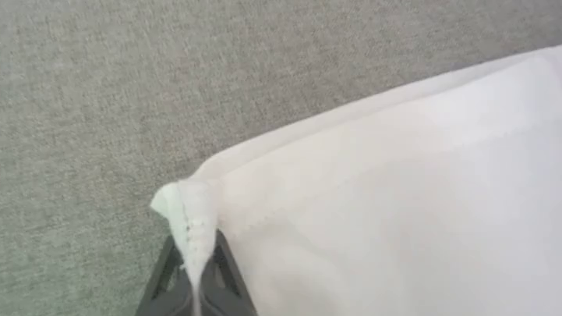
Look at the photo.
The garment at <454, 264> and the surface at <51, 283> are 11.4 cm apart.
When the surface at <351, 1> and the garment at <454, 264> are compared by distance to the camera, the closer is the garment at <454, 264>.
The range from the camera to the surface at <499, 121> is 14.0 cm.
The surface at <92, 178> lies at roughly 10.6 cm from the camera.
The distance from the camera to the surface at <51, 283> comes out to 9.3 cm.
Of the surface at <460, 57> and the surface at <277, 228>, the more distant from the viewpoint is the surface at <460, 57>.
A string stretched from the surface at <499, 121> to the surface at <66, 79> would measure 14.4 cm.
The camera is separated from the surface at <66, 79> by 11.8 cm.
